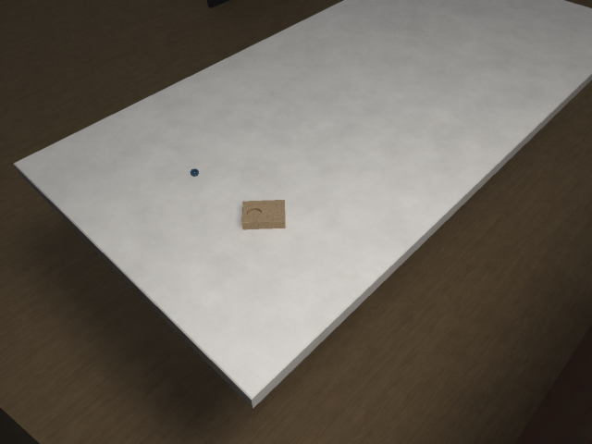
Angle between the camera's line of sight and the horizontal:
47°
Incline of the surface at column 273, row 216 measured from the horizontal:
2°
